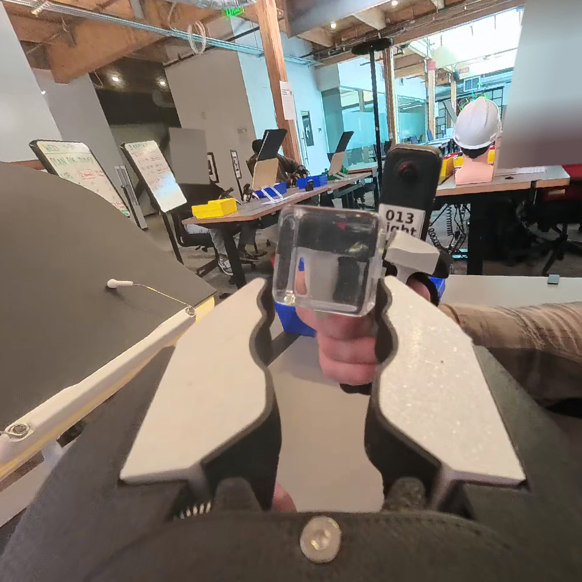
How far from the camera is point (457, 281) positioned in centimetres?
74.0

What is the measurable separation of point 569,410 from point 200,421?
446mm

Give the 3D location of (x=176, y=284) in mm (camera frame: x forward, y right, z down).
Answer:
(453, -144, -5)

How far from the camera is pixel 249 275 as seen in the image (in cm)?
353.3

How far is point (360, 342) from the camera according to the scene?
0.224m

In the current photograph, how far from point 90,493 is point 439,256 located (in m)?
0.185

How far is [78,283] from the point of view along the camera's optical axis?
386 mm

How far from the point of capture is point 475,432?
0.207ft

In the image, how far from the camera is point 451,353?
0.084 m

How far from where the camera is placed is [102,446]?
0.224ft

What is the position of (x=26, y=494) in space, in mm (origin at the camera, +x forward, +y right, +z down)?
(437, -325, 256)

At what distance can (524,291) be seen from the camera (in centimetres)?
63.4

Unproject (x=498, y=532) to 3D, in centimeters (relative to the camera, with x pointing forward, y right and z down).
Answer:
(4.8, 3.3, 3.9)

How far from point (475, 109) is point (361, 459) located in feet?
5.671

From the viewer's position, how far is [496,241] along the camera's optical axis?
8.257 feet

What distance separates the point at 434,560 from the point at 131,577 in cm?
4.2
